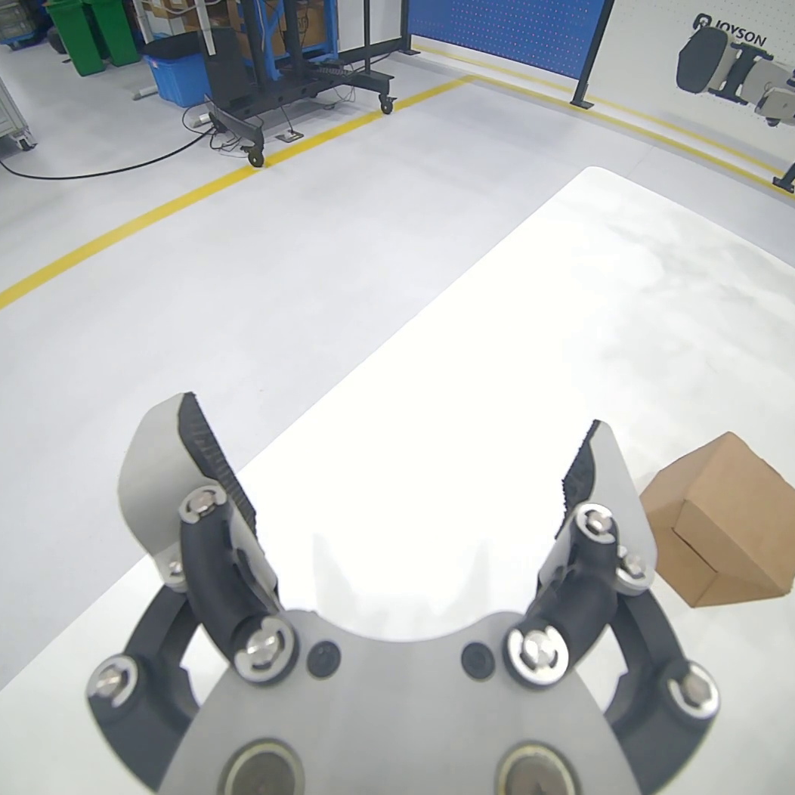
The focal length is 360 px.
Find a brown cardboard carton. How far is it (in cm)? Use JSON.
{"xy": [733, 530], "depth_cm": 21.4}
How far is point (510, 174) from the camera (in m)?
1.837
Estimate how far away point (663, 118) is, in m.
2.248
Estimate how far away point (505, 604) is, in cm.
25.1
